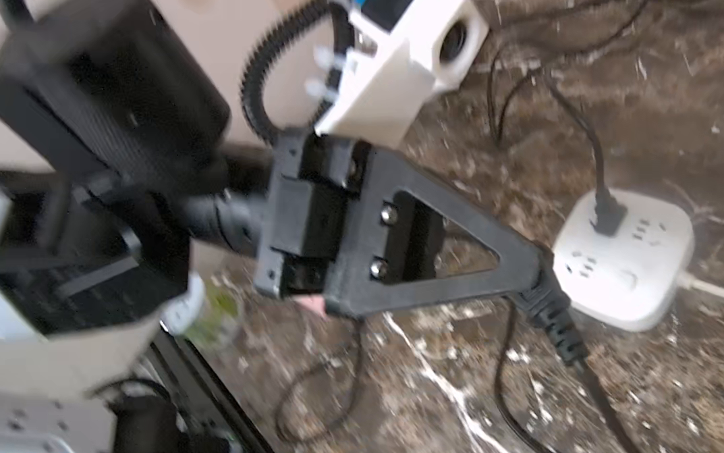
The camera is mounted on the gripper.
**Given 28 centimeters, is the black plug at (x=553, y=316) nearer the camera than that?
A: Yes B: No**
A

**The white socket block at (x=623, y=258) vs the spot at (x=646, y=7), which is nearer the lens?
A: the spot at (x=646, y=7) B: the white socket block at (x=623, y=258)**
B

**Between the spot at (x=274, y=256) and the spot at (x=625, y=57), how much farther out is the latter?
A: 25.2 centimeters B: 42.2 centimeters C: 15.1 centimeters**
A

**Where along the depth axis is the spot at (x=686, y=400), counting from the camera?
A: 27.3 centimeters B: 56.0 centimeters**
A

